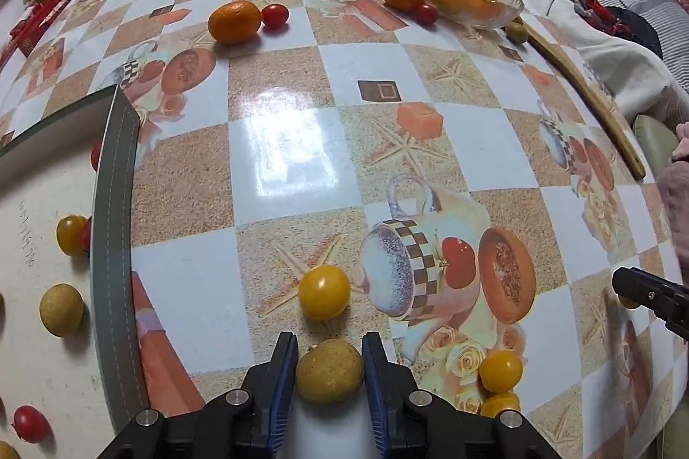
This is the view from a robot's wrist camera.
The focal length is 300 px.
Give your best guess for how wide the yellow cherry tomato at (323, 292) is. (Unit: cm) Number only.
2.2
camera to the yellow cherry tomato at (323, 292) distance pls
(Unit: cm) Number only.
11.7
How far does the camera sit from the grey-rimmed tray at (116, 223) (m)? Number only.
0.118
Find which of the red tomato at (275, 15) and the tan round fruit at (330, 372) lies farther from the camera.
red tomato
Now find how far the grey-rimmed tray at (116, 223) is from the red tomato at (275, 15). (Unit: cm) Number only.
18.1
